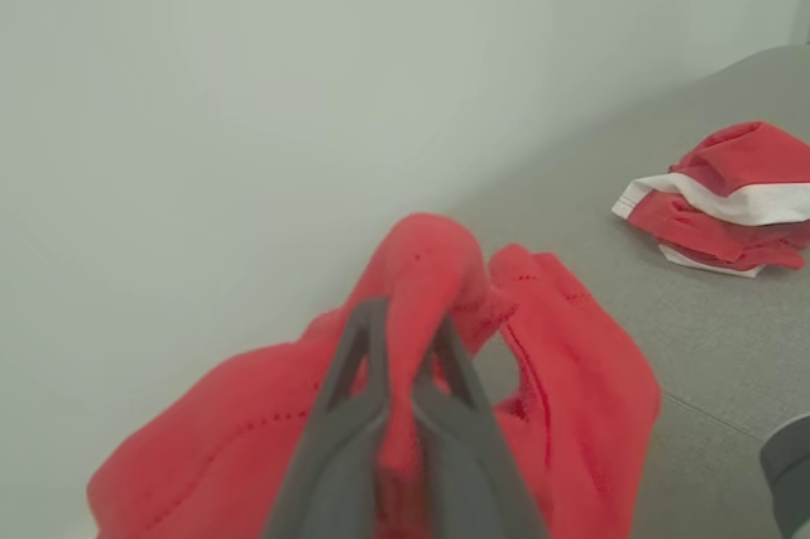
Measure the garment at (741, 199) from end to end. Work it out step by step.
True span ~ 13.4 cm
Edge pixels: (676, 261), (803, 142)
Apparent span = sqrt((803 - 676)**2 + (261 - 142)**2) = 174 px
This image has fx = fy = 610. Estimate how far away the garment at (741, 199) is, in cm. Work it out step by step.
Distance from the camera = focal length * true span / apparent span = 610 * 13.4 / 174 = 47.0 cm
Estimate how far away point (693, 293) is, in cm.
50.1
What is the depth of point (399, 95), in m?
0.746
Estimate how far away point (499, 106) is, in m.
0.885
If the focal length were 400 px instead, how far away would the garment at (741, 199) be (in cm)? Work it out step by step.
Distance from the camera = focal length * true span / apparent span = 400 * 13.4 / 174 = 30.8 cm
